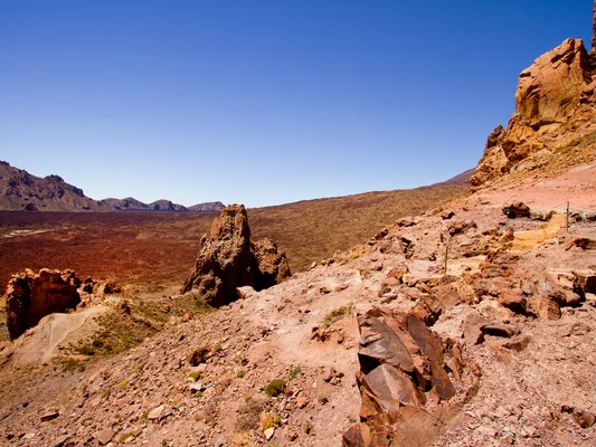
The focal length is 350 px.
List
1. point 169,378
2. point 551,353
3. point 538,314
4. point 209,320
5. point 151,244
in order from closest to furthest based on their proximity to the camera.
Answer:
point 551,353 → point 538,314 → point 169,378 → point 209,320 → point 151,244

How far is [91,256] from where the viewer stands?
60.9 metres

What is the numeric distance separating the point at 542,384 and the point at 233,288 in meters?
23.8

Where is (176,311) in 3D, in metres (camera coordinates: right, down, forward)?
(-8.39, 6.07, 24.11)

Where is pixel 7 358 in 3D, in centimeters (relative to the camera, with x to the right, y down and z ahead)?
(-1426, 663, 1740)

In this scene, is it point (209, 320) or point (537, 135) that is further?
point (537, 135)

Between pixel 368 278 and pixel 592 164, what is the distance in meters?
14.2

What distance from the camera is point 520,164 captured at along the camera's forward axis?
21.8m

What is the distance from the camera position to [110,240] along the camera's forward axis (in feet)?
256

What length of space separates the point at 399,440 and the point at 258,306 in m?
9.64

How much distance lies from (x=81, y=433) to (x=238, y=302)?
7.32m

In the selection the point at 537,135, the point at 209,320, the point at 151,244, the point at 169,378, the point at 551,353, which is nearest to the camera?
the point at 551,353

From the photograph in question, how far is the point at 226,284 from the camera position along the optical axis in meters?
27.1

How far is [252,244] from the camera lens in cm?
3149

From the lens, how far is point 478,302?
28.1ft

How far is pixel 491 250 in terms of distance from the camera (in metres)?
12.1

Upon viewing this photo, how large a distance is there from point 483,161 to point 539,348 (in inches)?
910

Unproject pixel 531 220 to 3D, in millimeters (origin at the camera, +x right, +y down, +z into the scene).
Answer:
(9740, -112, 14119)

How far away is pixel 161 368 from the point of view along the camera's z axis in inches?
435

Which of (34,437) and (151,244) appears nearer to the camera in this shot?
(34,437)

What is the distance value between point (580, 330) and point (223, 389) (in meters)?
7.90

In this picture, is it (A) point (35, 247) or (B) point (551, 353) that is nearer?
(B) point (551, 353)

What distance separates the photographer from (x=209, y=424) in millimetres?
7576
